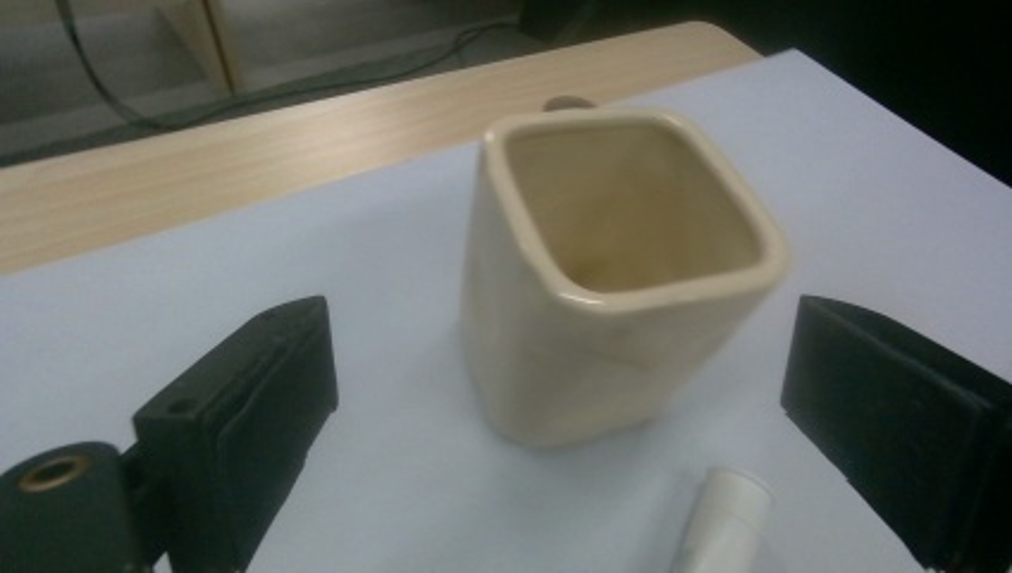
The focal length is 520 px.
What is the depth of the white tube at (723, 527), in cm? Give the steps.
Physical size ≈ 2.4 cm
Endpoints: (693, 517), (758, 540)
Size in pixels = √((758 - 693)² + (540 - 517)²) = 69 px
Distance = focal length · physical size / size in pixels = 520 · 2.4 / 69 = 18.1 cm
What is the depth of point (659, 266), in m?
0.207
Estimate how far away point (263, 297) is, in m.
0.232
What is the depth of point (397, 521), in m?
0.186
